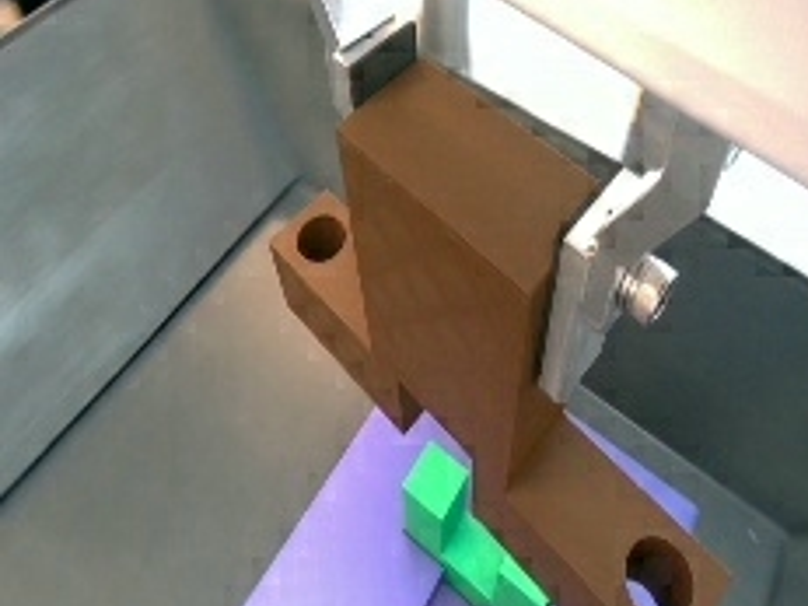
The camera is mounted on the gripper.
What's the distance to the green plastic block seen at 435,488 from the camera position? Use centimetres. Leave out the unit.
33.4

